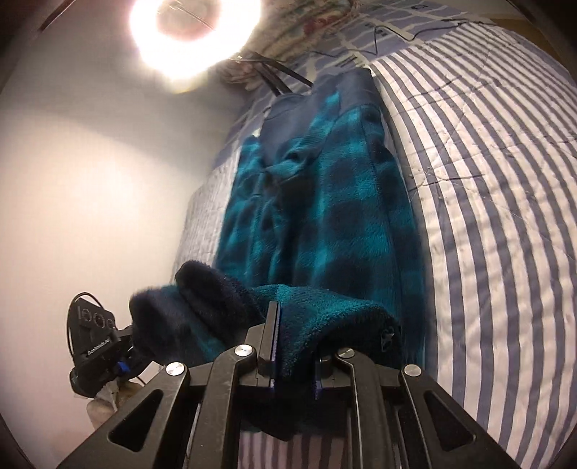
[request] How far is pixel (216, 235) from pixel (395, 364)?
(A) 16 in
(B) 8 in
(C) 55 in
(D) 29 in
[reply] A
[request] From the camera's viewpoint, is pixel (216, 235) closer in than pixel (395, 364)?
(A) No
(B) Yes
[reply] A
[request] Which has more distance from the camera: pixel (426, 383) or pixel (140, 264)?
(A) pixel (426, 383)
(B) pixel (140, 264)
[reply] B
